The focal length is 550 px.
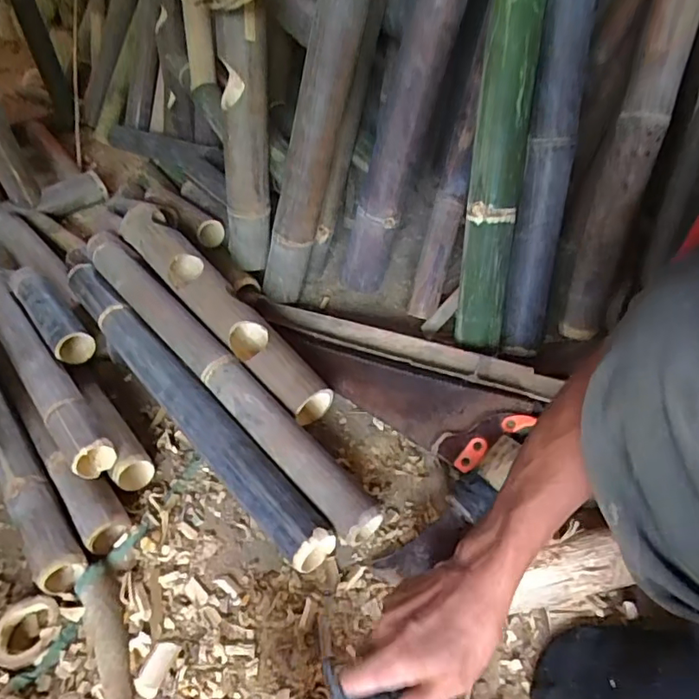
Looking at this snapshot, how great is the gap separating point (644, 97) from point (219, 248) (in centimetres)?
74.9

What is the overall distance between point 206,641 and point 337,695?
237mm

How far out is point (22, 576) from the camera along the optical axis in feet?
2.277

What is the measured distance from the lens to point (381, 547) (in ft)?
2.212

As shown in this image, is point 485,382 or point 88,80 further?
point 88,80

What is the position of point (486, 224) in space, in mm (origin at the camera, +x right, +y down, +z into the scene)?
(195, -178, 783)

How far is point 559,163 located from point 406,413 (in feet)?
1.342

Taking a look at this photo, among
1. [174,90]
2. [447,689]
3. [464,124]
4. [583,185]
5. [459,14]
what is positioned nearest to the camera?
[447,689]

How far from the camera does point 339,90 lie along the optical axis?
2.877ft

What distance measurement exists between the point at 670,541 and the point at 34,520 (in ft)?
2.254

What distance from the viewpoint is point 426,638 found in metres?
0.412

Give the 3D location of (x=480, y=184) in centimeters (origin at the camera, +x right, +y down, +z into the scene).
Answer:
(18.3, -23.0, 76.7)

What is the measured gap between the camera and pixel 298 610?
2.047 ft

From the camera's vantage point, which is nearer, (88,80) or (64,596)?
(64,596)

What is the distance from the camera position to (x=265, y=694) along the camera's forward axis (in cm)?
57.0

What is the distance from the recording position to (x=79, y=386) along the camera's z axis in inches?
32.76

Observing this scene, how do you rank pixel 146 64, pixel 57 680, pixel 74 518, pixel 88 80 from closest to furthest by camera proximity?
pixel 57 680 < pixel 74 518 < pixel 146 64 < pixel 88 80

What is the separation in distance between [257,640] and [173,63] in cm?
123.0

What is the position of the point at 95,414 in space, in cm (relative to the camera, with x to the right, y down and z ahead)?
(-35.6, 9.2, 77.3)

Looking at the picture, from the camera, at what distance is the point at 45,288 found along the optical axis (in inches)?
36.46

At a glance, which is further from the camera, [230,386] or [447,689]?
[230,386]

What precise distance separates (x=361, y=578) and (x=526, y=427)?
0.273 m

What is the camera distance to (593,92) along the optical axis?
3.260ft
